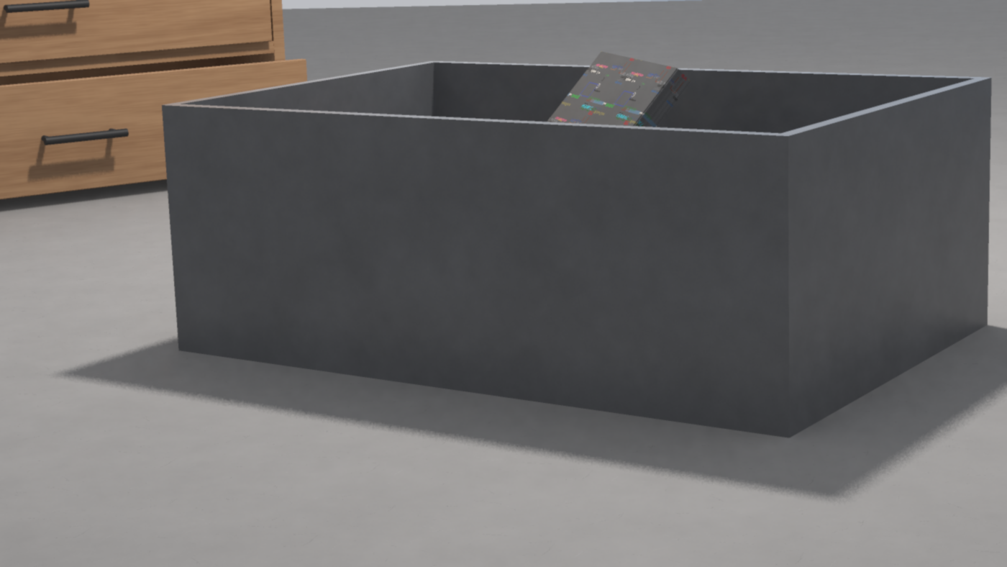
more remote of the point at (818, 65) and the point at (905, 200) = point at (818, 65)
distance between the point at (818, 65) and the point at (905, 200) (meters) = 2.5
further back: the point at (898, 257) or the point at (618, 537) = point at (898, 257)
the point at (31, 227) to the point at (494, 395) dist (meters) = 1.0
